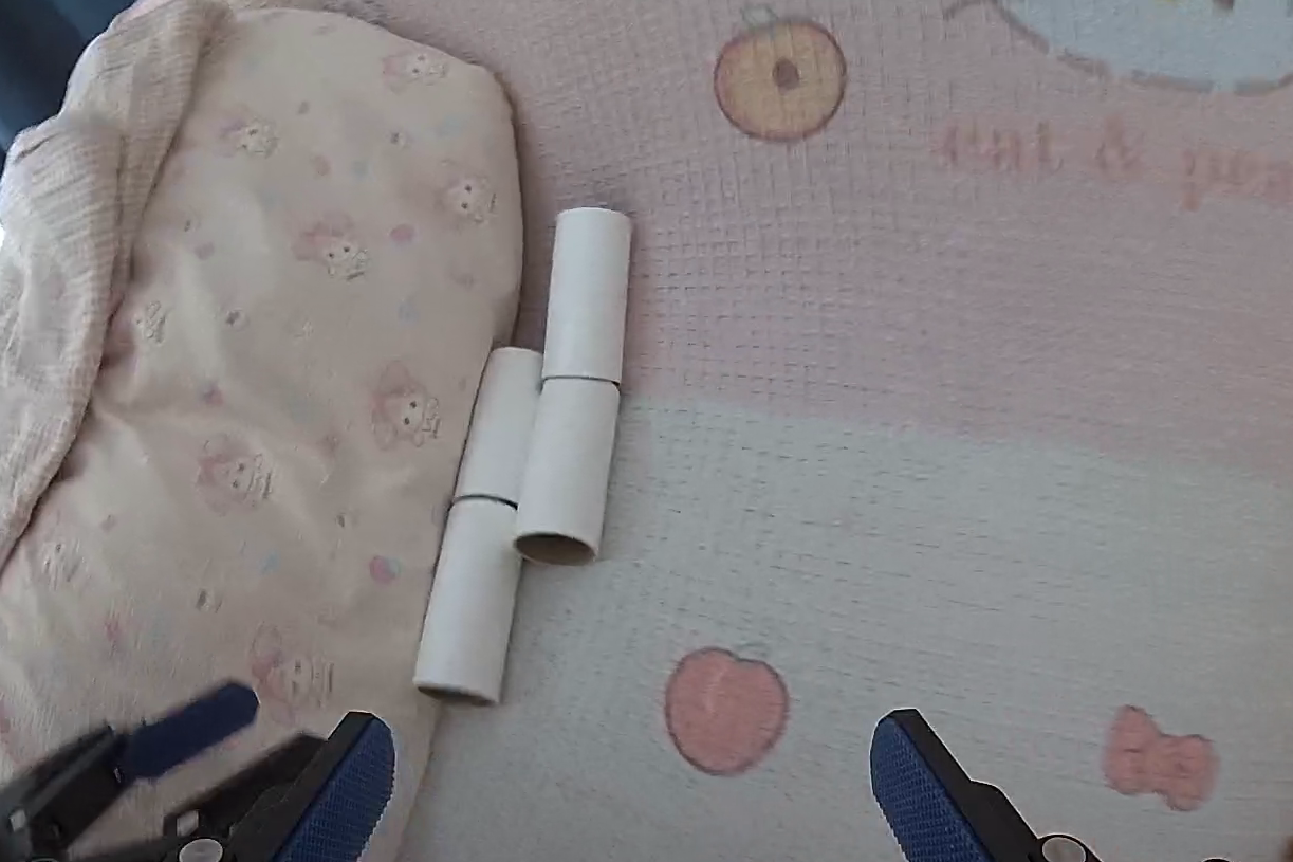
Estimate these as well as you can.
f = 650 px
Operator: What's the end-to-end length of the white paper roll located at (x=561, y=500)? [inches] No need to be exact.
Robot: 4 inches.
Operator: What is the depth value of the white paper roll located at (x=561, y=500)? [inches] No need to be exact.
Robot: 12 inches.
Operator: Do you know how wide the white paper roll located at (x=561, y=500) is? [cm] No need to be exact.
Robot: 4 centimeters.
